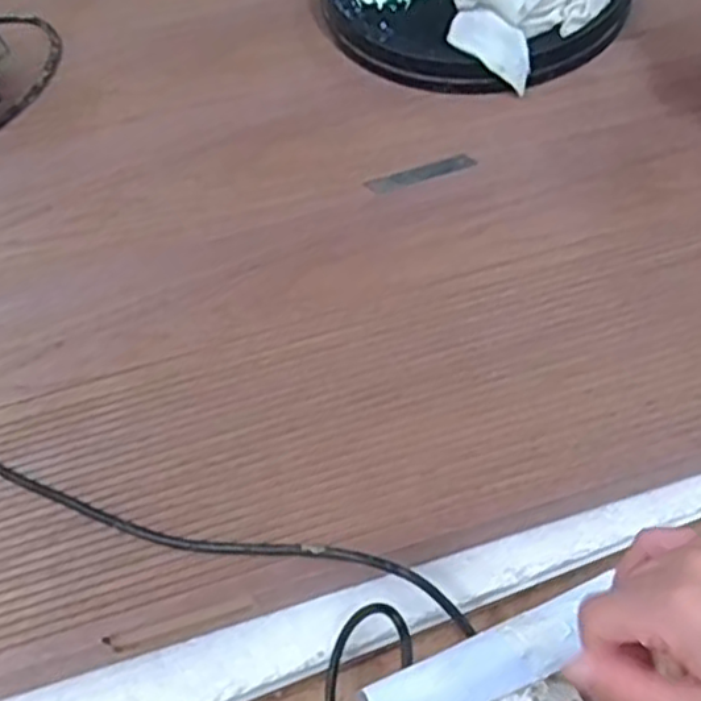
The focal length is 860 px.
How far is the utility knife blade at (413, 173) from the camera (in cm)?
78.5
